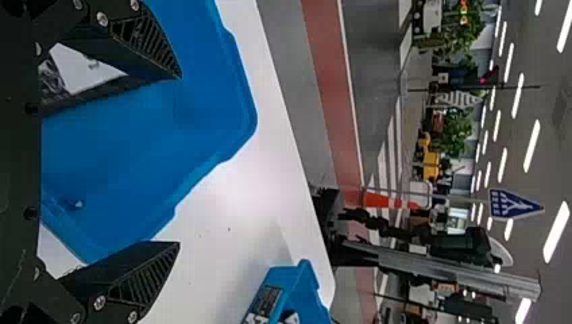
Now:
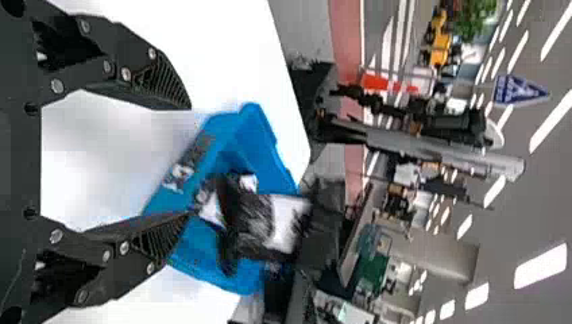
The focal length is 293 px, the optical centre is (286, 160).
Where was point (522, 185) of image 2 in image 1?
[552, 303]
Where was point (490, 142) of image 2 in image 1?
[499, 260]
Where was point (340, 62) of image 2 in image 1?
[342, 185]
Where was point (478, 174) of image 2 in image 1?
[497, 296]
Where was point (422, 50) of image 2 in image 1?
[415, 165]
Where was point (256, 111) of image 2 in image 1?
[307, 265]
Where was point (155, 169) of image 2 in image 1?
[234, 318]
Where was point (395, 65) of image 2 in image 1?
[393, 182]
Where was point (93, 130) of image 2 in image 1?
[207, 293]
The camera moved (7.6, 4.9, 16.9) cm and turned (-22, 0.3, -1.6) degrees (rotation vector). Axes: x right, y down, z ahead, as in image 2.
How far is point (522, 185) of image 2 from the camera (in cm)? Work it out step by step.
Same point in image 1: (552, 303)
Lens distortion: small
Without the rotation = (552, 303) rotated by (22, -0.3, 1.6) degrees = (520, 187)
Disparity in x = 520 - 522 = -2 px, too small to triangulate
Depth by eye ≈ 464.2 cm
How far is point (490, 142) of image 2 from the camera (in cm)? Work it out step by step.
Same point in image 1: (499, 260)
Lens distortion: small
Without the rotation = (499, 260) rotated by (22, -0.3, 1.6) degrees = (484, 149)
Disparity in y = 149 - 142 = 7 px, too small to triangulate
Depth by eye ≈ 172.7 cm
